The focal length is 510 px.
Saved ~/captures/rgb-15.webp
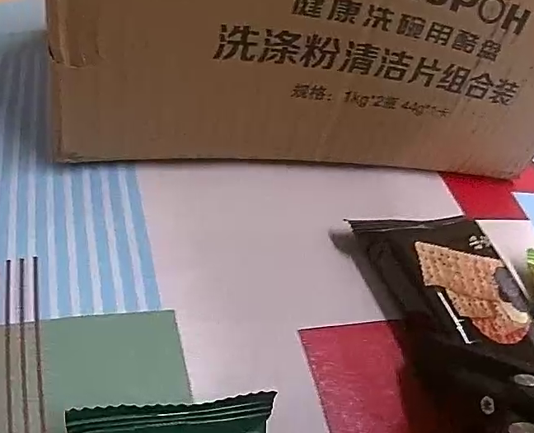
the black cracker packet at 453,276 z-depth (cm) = 16.9
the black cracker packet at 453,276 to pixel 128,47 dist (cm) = 13.0
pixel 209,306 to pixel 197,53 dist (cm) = 8.1
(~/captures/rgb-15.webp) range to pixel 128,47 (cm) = 14.9
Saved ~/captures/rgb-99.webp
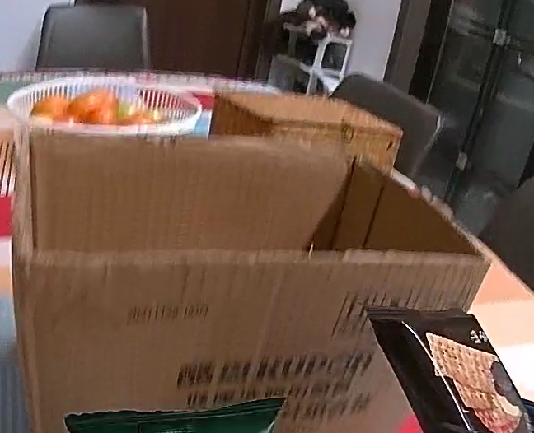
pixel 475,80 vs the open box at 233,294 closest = open box at 233,294
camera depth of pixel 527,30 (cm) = 150.4
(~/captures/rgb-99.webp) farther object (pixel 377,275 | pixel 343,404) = pixel 343,404
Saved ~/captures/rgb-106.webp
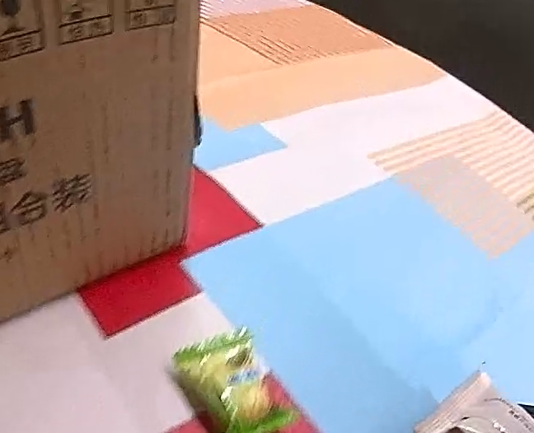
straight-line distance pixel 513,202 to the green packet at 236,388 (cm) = 24.4
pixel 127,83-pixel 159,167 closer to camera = pixel 127,83
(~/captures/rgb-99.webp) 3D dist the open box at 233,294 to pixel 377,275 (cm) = 6.7
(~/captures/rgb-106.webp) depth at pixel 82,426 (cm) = 15.6
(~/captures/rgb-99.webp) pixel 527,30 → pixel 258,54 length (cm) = 135.0
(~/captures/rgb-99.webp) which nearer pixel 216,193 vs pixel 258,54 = pixel 216,193
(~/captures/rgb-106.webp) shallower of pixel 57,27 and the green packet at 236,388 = pixel 57,27
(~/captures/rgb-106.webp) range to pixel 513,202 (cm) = 31.5
